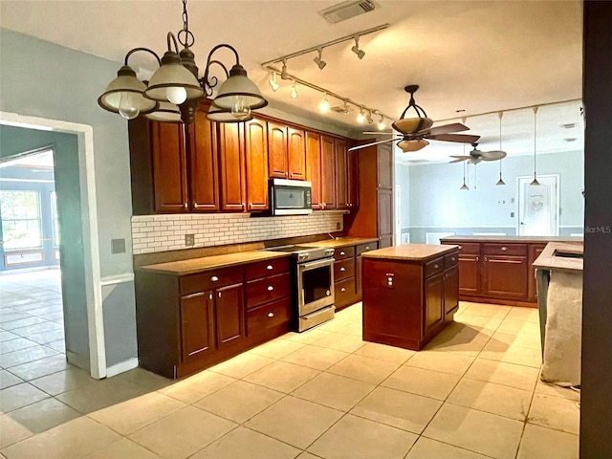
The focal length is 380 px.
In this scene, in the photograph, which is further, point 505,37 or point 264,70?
point 264,70

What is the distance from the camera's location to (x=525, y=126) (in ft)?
20.2

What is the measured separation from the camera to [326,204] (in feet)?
18.0

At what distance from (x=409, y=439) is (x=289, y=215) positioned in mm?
3123

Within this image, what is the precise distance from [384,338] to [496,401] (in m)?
1.28

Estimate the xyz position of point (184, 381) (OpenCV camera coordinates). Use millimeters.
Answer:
(-998, 1241, 3098)

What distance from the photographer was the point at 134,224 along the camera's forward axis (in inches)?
134

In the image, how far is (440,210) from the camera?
33.4 ft

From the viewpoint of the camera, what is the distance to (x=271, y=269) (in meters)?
3.95

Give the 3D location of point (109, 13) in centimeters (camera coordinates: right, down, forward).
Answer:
(-125, -138, 242)

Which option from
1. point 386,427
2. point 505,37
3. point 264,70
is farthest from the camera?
point 264,70

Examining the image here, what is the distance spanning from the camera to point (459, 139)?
14.1ft

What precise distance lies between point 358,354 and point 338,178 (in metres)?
2.96

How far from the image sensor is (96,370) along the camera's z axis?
3.15m

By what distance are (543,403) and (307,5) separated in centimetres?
307

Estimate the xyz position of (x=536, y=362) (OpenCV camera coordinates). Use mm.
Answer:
(1999, 1155, 3275)

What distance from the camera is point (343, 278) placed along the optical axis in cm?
517

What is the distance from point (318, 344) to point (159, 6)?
3.15m

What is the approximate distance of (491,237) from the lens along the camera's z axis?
17.6 feet

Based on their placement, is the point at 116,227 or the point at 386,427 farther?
the point at 116,227

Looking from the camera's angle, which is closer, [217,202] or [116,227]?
[116,227]

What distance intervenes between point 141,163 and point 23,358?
230cm

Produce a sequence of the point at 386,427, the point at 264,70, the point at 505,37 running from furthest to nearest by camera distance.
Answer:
the point at 264,70, the point at 505,37, the point at 386,427
